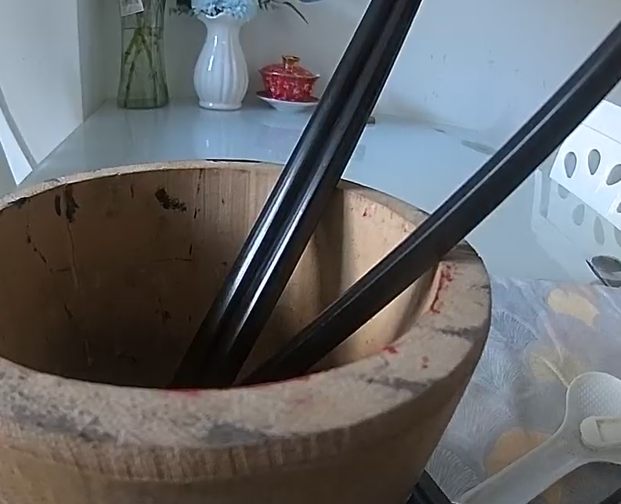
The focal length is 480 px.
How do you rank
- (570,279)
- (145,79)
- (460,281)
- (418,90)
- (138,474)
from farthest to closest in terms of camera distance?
(418,90) → (145,79) → (570,279) → (460,281) → (138,474)

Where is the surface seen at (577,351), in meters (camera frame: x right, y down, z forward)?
(0.182, 0.056, 0.283)

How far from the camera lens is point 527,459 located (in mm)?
189

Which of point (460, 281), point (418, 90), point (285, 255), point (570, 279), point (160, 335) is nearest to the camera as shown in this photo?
point (460, 281)

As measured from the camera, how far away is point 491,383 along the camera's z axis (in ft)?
0.783

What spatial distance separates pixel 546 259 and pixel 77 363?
1.384 feet

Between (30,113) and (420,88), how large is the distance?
730mm

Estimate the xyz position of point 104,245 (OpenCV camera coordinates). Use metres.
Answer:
(-0.047, -0.002, 0.105)

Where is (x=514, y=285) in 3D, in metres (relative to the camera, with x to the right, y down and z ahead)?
(0.155, 0.019, 0.341)

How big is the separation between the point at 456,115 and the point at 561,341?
2.578 ft

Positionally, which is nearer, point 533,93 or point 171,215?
point 171,215

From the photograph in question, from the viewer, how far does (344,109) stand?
90 mm

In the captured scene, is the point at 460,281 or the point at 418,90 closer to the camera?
the point at 460,281

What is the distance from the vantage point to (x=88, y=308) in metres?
0.106

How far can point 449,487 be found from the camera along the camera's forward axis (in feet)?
0.576

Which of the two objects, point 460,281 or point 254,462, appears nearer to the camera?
point 254,462

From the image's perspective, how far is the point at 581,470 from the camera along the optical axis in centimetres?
19.2

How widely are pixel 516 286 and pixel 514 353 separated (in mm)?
86

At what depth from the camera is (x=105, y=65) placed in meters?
0.715

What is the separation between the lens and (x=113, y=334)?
11.3 cm

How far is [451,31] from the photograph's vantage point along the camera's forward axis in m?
0.893

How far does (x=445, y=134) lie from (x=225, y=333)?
2.870ft

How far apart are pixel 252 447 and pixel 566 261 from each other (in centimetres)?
46.3
